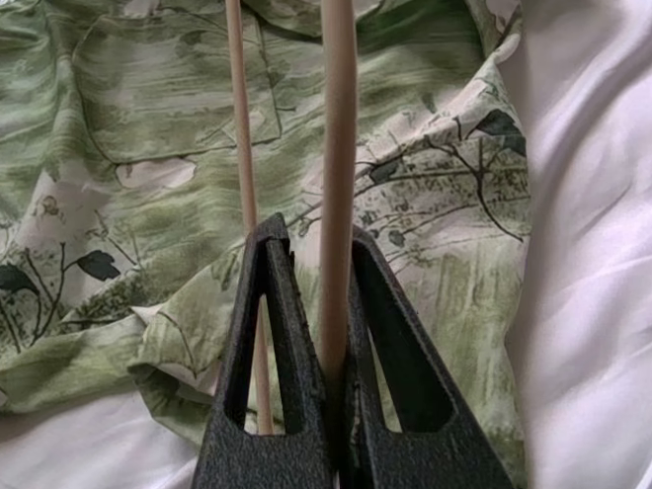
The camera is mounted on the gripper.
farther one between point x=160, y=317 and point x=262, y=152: Point x=262, y=152.
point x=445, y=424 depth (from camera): 88 millimetres.
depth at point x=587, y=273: 319 millimetres.
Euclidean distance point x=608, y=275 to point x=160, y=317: 213 millimetres.
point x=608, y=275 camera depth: 318 millimetres.
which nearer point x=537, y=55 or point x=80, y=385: Point x=80, y=385.
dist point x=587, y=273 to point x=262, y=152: 174 millimetres.
